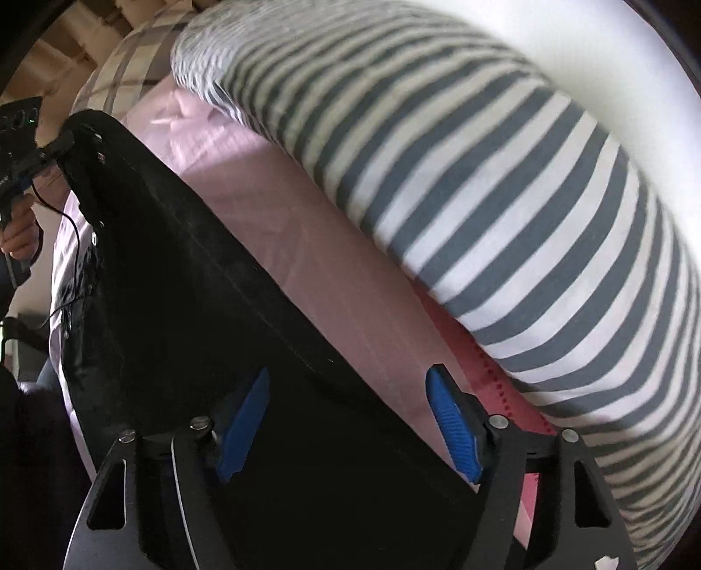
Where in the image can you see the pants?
[175, 285]

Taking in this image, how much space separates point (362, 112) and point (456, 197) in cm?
5.7

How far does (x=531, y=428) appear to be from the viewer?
4.66 inches

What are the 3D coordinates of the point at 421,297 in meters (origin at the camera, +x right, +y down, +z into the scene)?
(0.040, -0.002, 0.148)

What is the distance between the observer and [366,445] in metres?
0.13

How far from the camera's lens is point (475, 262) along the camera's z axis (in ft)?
0.31

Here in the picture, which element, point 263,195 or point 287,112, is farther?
point 263,195

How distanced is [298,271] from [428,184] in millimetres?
97

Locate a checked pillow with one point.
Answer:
(127, 75)

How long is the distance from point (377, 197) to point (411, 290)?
0.06 m

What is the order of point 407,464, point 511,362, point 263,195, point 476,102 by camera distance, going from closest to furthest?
1. point 476,102
2. point 511,362
3. point 407,464
4. point 263,195

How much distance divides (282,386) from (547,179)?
15.6cm

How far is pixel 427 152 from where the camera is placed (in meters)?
0.09

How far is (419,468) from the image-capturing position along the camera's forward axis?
0.414 feet

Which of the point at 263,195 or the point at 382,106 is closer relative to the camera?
the point at 382,106

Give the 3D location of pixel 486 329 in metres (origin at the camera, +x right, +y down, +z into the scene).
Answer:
(0.060, 0.013, 0.107)

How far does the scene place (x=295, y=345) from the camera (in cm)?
14.6

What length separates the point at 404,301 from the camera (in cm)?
14.9

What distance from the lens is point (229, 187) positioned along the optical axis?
191mm
